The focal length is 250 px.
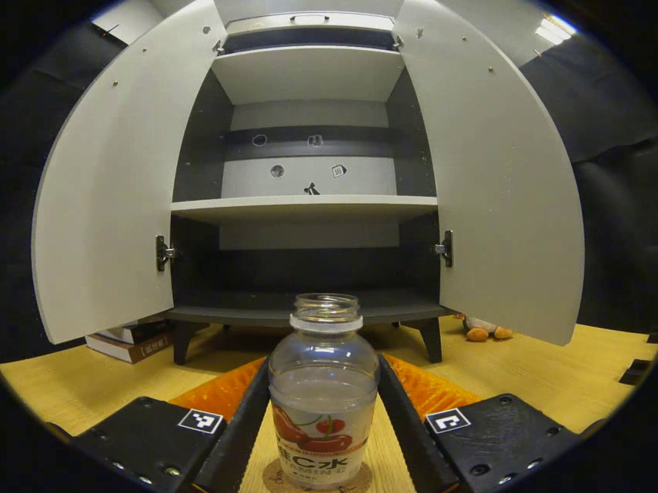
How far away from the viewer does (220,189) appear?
591 mm

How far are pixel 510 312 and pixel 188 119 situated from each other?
1.937ft

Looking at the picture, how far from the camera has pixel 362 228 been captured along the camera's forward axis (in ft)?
1.954

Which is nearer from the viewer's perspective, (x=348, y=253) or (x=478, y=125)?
(x=478, y=125)

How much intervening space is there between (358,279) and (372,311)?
0.816 feet

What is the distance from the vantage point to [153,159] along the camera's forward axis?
0.879 ft

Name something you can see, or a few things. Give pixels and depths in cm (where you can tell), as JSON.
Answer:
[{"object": "cabinet", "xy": [308, 201], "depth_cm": 34.7}, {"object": "bottle", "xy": [323, 400], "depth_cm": 9.2}, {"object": "table", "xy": [88, 384]}]

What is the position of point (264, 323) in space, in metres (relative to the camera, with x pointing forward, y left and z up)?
(0.332, 0.094, -0.127)

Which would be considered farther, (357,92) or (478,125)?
(357,92)

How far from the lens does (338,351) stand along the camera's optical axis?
0.346ft

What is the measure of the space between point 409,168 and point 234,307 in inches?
19.18

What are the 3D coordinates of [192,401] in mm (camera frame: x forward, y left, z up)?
(75, 60, -77)

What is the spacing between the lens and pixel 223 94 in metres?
0.505

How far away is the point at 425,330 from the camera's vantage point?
0.361 meters

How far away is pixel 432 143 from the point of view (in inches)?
14.37

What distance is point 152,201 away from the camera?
28.0cm

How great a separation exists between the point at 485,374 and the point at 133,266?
55.8 centimetres

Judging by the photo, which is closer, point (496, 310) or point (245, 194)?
point (496, 310)
